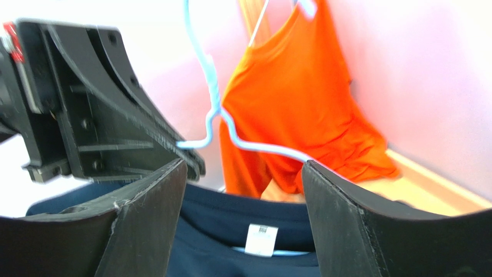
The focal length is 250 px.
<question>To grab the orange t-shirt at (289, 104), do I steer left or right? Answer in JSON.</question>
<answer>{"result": "right"}</answer>
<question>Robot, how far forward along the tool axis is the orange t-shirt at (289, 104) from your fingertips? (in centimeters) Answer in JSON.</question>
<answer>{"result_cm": 28.7}</answer>
